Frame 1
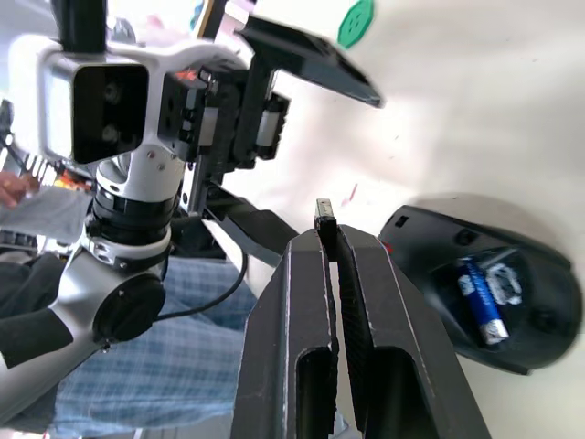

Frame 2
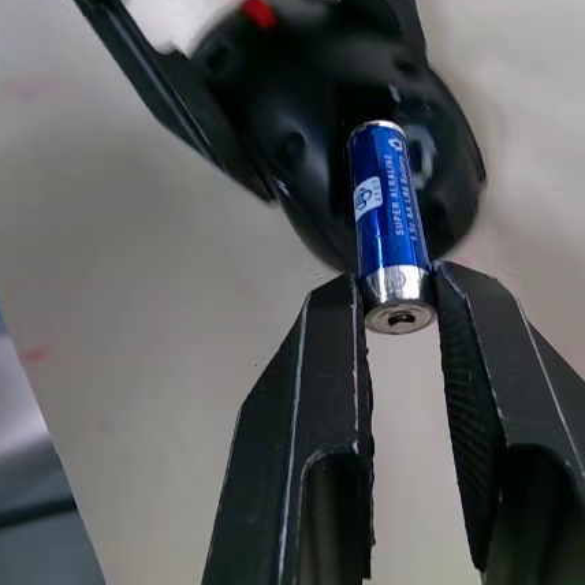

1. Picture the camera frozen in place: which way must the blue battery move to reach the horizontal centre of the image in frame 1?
Left.
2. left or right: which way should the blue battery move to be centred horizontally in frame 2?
Left.
